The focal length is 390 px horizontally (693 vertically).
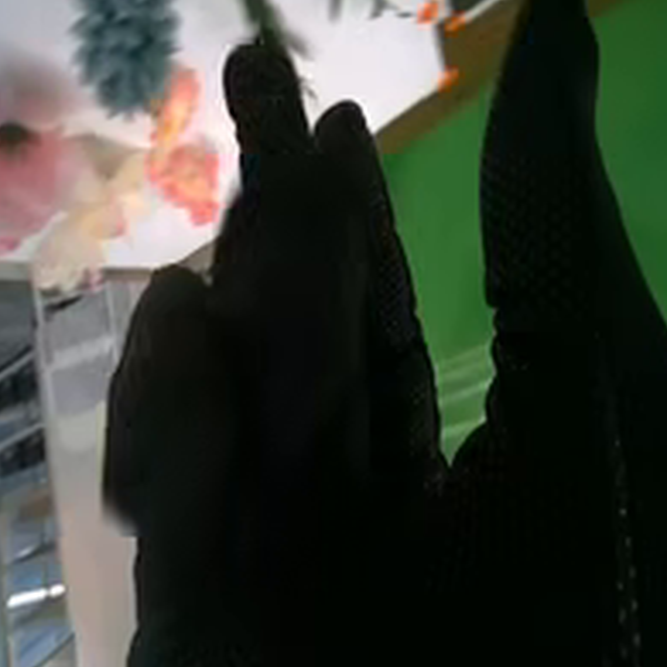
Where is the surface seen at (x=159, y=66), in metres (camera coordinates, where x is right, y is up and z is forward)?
(-0.065, 0.056, 0.139)

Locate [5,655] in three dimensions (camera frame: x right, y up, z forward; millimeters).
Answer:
(-3088, -1701, 3531)

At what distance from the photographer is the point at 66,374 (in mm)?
2692

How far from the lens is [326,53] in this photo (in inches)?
8.56

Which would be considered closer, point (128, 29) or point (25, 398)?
point (128, 29)

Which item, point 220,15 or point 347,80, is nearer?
point 220,15

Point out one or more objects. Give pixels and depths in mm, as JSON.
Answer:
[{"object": "blue-grey flower", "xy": [124, 25], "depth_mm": 124}, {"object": "pink flower", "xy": [11, 155], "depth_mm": 151}]

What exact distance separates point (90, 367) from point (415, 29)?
303.4 centimetres

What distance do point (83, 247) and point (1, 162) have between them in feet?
0.21

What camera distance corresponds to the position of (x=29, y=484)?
336.8cm

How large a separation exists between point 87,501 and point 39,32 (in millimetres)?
3320

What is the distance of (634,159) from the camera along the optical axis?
335 millimetres

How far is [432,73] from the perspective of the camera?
0.28m

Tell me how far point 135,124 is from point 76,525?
336.8 centimetres

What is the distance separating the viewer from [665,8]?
0.31 meters

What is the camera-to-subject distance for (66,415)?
8.857ft

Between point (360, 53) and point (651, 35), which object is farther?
point (651, 35)

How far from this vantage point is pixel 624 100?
33.2cm
